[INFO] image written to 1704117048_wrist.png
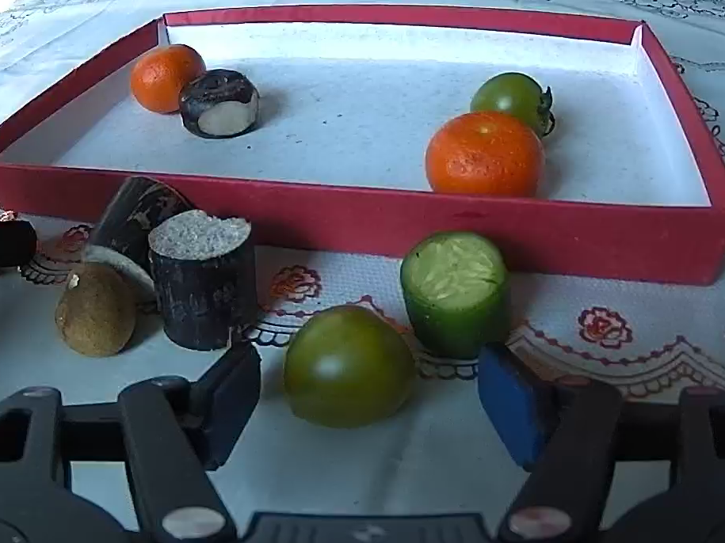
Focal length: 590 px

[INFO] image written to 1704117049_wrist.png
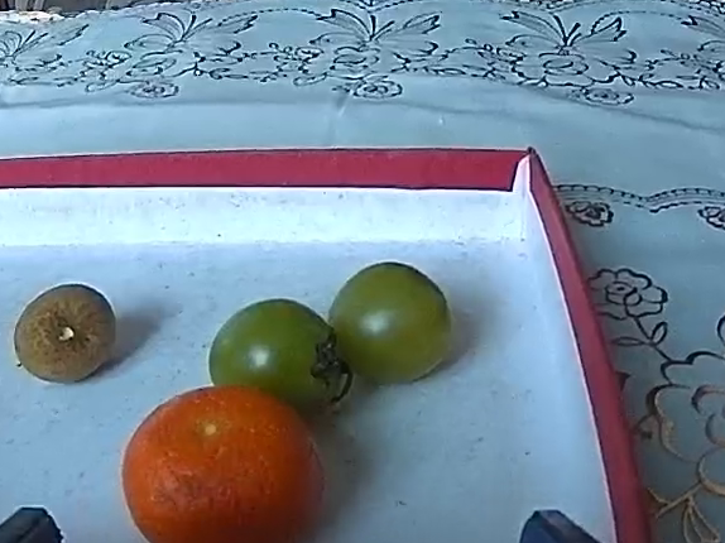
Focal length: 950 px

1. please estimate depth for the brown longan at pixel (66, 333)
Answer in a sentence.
I'd say 26.3 cm.
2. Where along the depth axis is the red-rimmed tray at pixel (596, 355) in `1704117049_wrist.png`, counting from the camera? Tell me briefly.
Somewhere near 22.0 cm.
